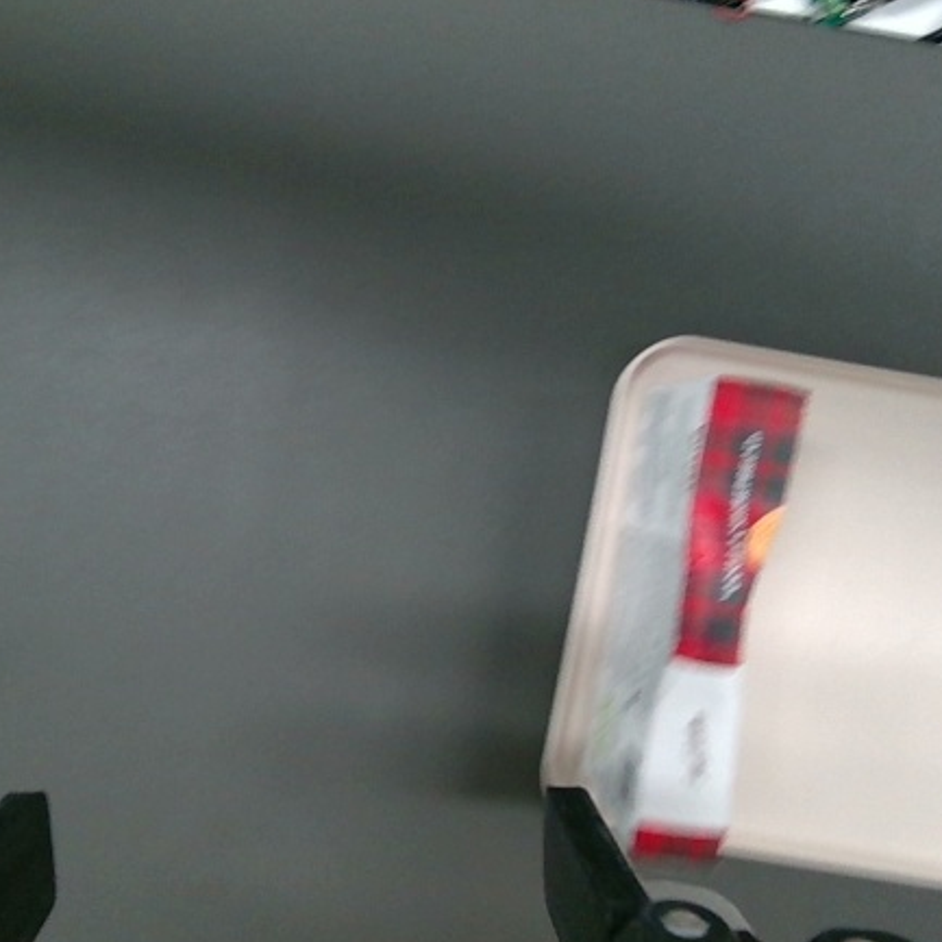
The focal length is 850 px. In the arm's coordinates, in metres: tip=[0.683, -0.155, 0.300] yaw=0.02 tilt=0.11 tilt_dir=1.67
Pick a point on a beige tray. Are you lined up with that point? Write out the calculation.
Beige tray: at (893, 740)
Where the gripper would land: (333, 589)
Offset right in the image ≈ 0.306 m
Offset up in the image ≈ -0.089 m
Image right, in the arm's axes = (cos(yaw), sin(yaw)) = (cos(0.02), sin(0.02)) = (1.000, 0.020)
Image up, in the arm's axes = (-sin(yaw), cos(yaw)) = (-0.020, 1.000)
Move = offset right × image right + offset up × image up = 0.306 × (1.000, 0.020) + (-0.089) × (-0.020, 1.000) = (0.308, -0.083) m
New position = tip + move = (0.683, -0.155) + (0.308, -0.083) = (0.991, -0.238) m
Distance to move = √(0.308² + (-0.083)²) = 0.319 m
Lined up (within 0.02 m)? 0.319 ≥ 0.02, so no
